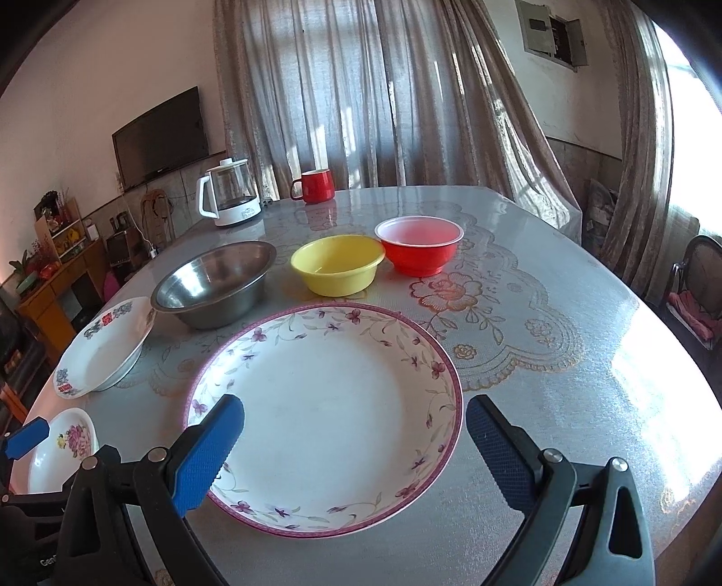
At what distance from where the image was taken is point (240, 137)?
1506 millimetres

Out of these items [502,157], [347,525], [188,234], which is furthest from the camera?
[502,157]

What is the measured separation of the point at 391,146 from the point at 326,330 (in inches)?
68.46

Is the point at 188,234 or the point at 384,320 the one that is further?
the point at 188,234

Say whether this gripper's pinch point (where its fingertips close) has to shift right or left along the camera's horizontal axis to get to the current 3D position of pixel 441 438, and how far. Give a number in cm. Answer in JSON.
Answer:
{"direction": "right", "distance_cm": 5.3}

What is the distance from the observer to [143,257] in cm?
191.0

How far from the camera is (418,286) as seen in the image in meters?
0.33

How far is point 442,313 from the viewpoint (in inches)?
11.16

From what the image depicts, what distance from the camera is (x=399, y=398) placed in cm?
20.1

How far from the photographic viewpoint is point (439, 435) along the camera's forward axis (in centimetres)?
15.9

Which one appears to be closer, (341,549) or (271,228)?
(341,549)

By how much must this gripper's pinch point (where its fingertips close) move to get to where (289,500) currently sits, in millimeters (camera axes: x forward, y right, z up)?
(10, -42, -78)

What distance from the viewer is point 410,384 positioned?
20.8 centimetres

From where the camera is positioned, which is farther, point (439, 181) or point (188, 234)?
point (439, 181)

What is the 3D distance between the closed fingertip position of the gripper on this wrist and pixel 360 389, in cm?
8.5

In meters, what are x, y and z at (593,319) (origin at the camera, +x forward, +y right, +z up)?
(0.240, 0.286, -0.006)

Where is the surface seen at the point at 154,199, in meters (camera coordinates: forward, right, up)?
(1.719, -1.680, 0.965)

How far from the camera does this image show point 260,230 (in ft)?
1.89

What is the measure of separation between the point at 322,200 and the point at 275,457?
26.50 inches

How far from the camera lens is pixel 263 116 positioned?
1443 millimetres

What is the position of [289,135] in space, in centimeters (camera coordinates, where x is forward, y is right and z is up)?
(151.8, -43.3, 118.6)

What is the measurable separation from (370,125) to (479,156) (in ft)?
2.34

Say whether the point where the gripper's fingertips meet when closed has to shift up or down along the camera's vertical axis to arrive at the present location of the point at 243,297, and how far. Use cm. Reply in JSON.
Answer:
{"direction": "up", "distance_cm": 5.5}

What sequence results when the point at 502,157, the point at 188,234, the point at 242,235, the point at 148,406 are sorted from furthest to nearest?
1. the point at 502,157
2. the point at 188,234
3. the point at 242,235
4. the point at 148,406

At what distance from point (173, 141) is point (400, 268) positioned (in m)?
2.25

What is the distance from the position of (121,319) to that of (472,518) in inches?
18.54

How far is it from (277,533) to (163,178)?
98.66 inches
